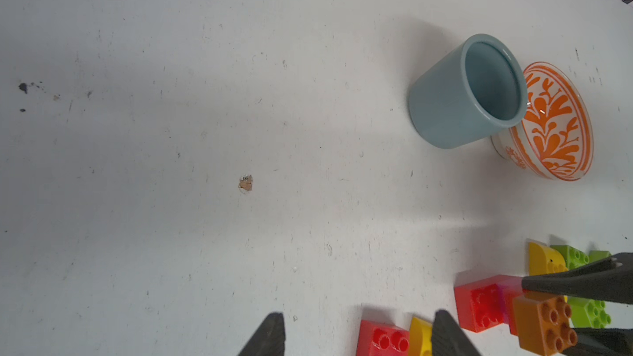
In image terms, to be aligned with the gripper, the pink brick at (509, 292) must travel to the left.
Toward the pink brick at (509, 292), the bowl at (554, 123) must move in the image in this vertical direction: down.
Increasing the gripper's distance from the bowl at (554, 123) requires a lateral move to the left.
